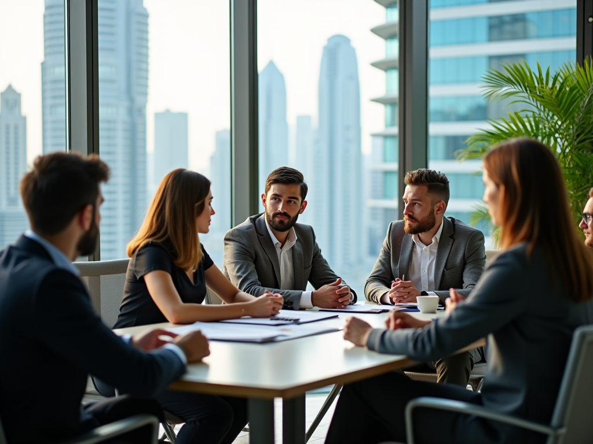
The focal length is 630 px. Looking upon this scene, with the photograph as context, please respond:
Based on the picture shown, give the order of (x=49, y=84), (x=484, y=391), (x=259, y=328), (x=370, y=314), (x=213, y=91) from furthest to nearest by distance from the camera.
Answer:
(x=213, y=91) > (x=49, y=84) > (x=370, y=314) > (x=259, y=328) > (x=484, y=391)

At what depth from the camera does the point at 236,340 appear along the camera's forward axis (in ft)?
6.64

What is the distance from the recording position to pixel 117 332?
7.45ft

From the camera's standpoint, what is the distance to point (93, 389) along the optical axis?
2627 millimetres

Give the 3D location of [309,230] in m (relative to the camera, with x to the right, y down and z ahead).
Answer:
(0.07, 0.05, 3.54)

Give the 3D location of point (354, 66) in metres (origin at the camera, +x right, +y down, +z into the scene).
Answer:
(0.44, -1.18, 4.77)

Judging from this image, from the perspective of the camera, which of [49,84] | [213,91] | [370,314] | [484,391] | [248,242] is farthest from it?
[213,91]

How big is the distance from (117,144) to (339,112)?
1662 mm

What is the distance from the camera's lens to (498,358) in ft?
5.78

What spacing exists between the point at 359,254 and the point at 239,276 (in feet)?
6.29

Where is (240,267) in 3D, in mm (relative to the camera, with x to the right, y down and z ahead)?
(-280, 228, 3156)

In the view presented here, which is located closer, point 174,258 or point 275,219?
point 174,258

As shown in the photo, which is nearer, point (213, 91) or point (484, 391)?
point (484, 391)

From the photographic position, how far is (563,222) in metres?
1.73

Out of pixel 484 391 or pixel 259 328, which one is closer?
pixel 484 391

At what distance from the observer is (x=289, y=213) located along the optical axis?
336cm

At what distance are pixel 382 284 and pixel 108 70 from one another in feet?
7.29

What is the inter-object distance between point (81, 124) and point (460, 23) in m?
2.89

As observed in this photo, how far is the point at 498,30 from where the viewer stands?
479 cm

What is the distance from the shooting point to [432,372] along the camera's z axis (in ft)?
9.88

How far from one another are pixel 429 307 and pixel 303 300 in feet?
1.98

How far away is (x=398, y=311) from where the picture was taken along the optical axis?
204cm

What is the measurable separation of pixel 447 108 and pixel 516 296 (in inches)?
135
